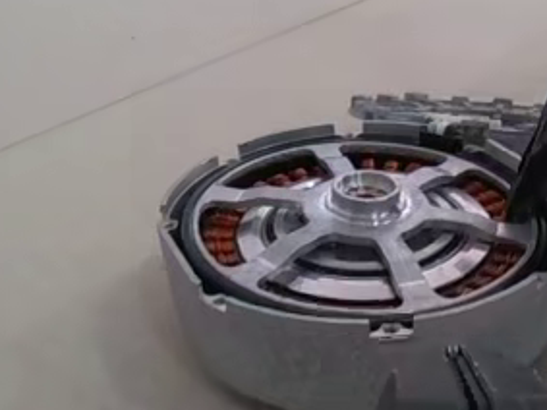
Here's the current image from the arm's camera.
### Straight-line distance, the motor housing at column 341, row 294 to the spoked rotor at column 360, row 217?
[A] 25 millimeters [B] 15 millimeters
[A]

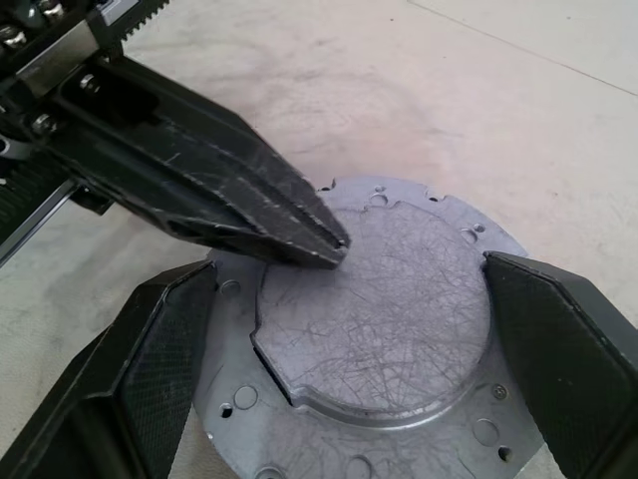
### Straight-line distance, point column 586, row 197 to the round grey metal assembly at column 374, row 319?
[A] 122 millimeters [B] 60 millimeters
[A]

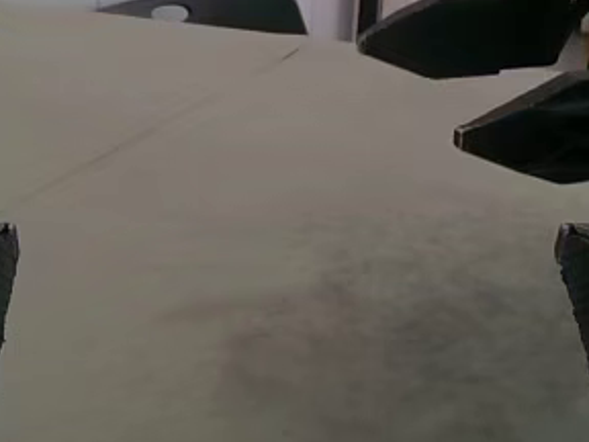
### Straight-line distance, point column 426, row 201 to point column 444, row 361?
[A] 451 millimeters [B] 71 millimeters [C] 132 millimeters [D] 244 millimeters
[C]

